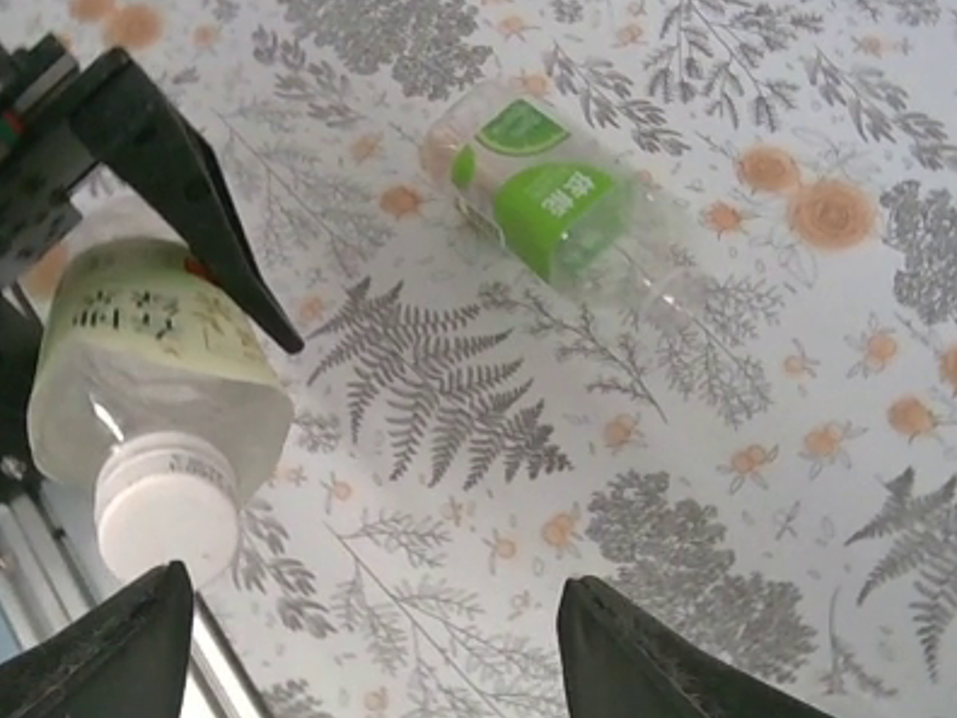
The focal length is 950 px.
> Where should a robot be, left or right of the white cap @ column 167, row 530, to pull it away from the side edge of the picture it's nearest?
right
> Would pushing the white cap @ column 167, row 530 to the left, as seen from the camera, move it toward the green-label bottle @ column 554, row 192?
no
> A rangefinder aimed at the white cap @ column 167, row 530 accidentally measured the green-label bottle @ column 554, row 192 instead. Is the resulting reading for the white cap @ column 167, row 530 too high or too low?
too high
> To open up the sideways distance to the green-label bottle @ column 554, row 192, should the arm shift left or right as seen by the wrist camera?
left
